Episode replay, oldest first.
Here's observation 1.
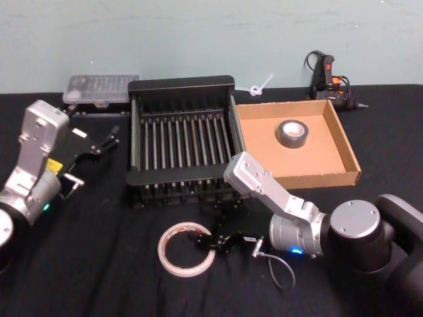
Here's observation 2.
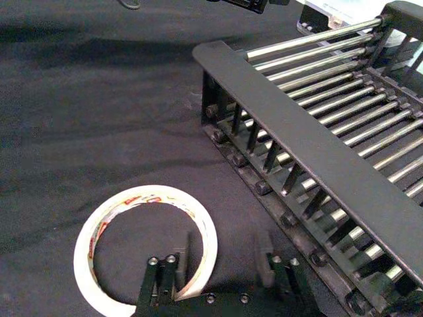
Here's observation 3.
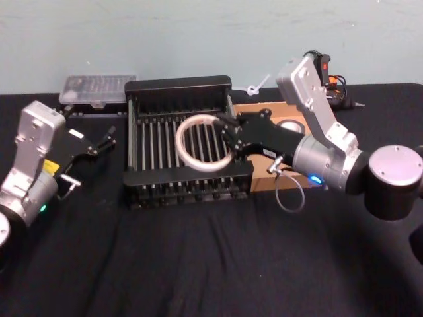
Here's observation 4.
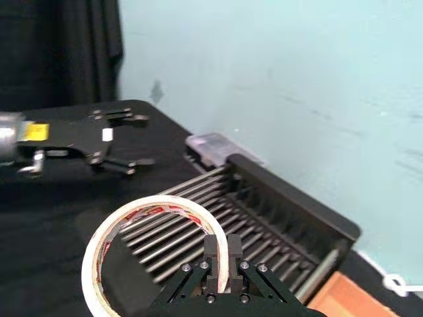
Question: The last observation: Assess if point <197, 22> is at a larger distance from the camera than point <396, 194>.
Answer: Yes.

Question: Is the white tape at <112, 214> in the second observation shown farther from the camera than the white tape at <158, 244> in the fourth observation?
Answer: No.

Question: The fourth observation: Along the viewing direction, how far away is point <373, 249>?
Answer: 38.0cm.

